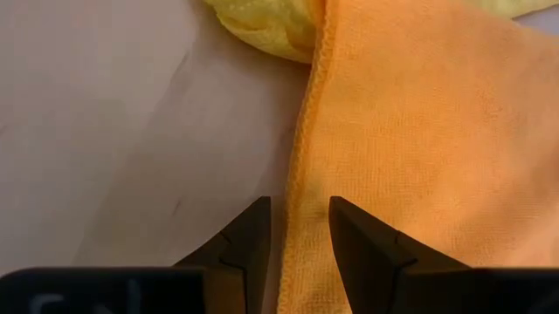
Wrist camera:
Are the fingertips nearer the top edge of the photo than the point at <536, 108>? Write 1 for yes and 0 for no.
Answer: 0.
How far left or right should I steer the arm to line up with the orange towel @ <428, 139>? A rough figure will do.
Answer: Something like 0.06 m right.
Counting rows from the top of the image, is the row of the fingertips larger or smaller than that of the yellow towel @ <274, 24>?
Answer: The row number is larger for the fingertips.
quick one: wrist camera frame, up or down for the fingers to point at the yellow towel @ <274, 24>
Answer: Up in the wrist-cam view.
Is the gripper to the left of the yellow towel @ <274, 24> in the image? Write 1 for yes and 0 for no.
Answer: 0
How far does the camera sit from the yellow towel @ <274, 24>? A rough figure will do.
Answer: That's 0.11 m.
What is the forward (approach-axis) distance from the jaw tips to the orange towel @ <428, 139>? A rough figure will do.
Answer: Around 0.03 m forward.
